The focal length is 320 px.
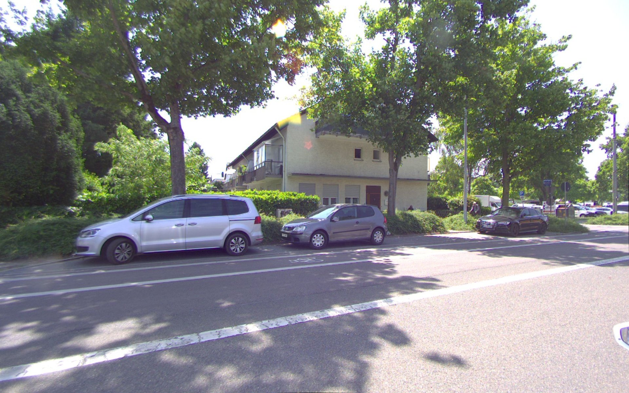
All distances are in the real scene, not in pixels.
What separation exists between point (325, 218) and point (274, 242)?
2058mm

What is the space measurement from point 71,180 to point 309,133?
1407 centimetres

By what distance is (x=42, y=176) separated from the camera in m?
12.0

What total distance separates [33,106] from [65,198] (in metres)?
3.51

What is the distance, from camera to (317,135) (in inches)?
903

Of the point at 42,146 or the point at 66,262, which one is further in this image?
the point at 42,146

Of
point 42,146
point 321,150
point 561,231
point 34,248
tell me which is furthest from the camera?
point 321,150

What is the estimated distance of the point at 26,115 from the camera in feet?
37.2

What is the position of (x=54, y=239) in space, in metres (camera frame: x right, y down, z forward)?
(-7.28, 1.09, 8.95)

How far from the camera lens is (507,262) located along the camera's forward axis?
25.5 feet

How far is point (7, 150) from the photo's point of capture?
1116cm

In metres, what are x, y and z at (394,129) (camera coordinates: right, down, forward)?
(3.71, -3.17, 15.39)

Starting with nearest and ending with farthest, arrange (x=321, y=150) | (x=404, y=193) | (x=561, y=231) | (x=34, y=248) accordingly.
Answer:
(x=34, y=248)
(x=561, y=231)
(x=321, y=150)
(x=404, y=193)

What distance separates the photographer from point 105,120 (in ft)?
81.5

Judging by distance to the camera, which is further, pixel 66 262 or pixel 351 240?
pixel 351 240

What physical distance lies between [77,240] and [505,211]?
19.7 m

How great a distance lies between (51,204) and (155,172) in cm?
426

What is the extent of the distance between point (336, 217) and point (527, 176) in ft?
108

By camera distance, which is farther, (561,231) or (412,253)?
(561,231)

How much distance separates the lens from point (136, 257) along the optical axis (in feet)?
27.8

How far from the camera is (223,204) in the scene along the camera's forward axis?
9251 millimetres

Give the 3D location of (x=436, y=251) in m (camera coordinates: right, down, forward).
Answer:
(3.60, 1.53, 9.73)

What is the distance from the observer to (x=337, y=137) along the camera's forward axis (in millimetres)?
23503
